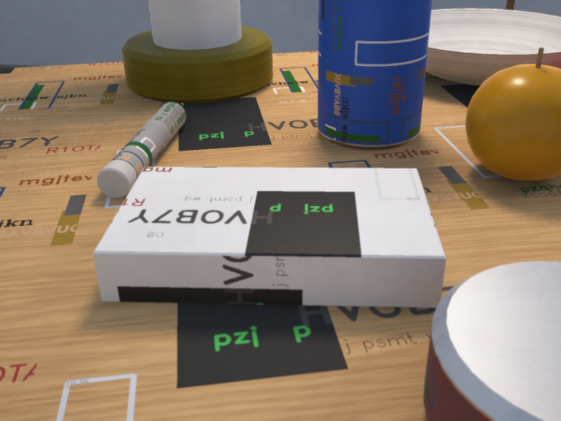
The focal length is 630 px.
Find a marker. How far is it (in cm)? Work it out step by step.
Location: (141, 151)
Edges: (132, 138), (154, 159)
Size in pixels = √((154 - 132)² + (159 - 138)²) = 30 px
True size ≈ 1.7 cm
Depth = focal length · true size / size in pixels = 630 · 1.7 / 30 = 35.7 cm
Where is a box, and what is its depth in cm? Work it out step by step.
Location: (273, 238)
Edges: (105, 232), (439, 238)
Size in pixels = √((439 - 105)² + (238 - 232)²) = 334 px
True size ≈ 13.3 cm
Depth = focal length · true size / size in pixels = 630 · 13.3 / 334 = 25.1 cm
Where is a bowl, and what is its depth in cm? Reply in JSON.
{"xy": [489, 38], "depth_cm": 56.8}
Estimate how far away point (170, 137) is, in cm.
39.1
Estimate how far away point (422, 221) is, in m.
0.257
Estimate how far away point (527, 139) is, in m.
0.309
